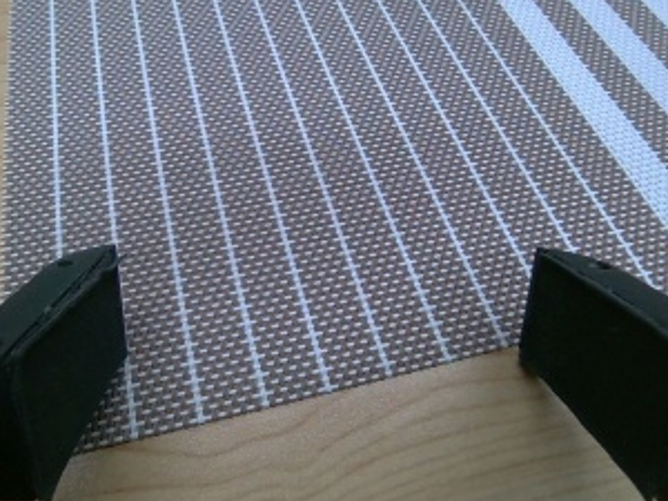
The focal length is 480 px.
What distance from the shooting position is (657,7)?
16.9 centimetres

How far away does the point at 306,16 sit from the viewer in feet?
0.506

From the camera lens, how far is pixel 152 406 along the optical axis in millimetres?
96

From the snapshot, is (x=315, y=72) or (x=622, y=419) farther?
(x=315, y=72)

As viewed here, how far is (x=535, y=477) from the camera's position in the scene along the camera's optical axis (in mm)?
98

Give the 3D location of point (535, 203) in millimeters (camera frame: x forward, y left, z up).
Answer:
(128, -50, 12)

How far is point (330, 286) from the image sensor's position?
0.112m

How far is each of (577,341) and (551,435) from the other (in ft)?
0.100

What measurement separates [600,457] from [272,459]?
0.210ft

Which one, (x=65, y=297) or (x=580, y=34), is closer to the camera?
(x=65, y=297)

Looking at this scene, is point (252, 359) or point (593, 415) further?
point (252, 359)

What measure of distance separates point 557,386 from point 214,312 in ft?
0.224

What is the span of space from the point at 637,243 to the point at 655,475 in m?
0.071

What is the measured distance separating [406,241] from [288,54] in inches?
2.78

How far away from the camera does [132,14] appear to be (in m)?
0.148

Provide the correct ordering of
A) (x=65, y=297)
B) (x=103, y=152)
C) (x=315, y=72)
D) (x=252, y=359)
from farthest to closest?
(x=315, y=72) > (x=103, y=152) > (x=252, y=359) > (x=65, y=297)

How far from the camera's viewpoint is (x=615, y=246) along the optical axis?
12.4cm

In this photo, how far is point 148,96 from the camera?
133 mm

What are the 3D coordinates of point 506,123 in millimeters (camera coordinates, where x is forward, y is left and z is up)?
(140, -48, 35)

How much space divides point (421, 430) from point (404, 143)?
0.074 meters

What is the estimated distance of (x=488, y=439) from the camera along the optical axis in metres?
0.100

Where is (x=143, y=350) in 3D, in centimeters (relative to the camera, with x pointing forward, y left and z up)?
(10.1, 4.1, -2.2)

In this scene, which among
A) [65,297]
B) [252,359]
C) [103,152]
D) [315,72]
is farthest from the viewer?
[315,72]
